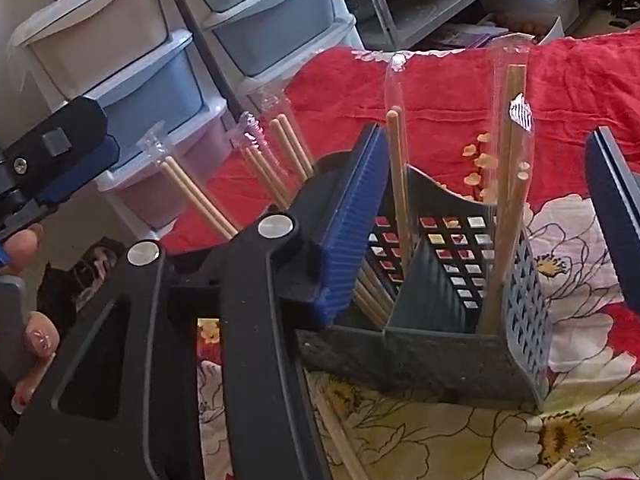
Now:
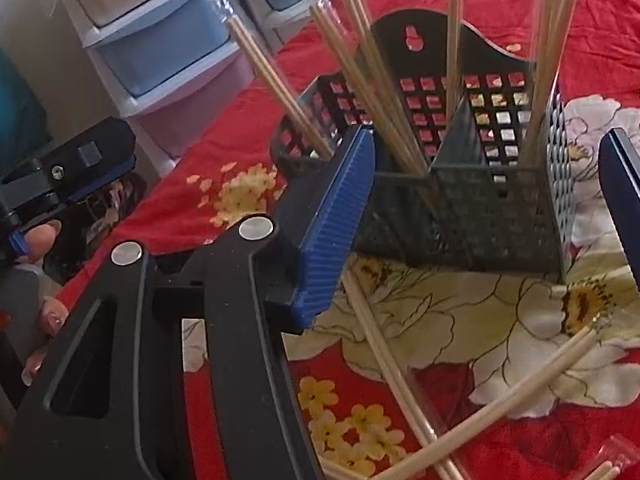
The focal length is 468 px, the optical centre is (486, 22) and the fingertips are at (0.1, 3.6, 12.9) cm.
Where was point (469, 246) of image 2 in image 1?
[439, 380]
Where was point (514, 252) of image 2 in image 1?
[487, 385]
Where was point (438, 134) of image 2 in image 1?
[400, 264]
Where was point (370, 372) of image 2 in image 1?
out of view
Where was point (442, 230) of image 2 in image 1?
[410, 365]
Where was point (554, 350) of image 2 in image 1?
out of view
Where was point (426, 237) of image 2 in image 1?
[394, 370]
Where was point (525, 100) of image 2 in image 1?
[488, 239]
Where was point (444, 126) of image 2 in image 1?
[404, 262]
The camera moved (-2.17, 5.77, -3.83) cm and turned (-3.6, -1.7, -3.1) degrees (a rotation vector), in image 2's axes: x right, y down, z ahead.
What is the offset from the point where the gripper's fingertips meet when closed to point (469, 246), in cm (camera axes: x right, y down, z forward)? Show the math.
Match in image 1: (439, 380)
Lens distortion: too large to triangulate
Depth: about 26.6 cm
Right of the camera: about -1.0 cm
Down from the camera: about 13.8 cm
From the fingertips = (right, down, depth) - fingertips = (-1.0, 13.8, 26.6) - (0.1, 3.6, 12.9) = (-1.1, 10.2, 13.7) cm
Between the fingers? no
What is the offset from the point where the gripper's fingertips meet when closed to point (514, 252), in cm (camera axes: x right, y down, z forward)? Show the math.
Match in image 1: (487, 385)
Lens distortion: too large to triangulate
Depth: about 25.9 cm
Right of the camera: about 1.8 cm
Down from the camera: about 13.9 cm
From the fingertips = (right, down, depth) - fingertips = (1.8, 13.9, 25.9) - (0.1, 3.6, 12.9) = (1.7, 10.3, 13.0) cm
Between the fingers? no
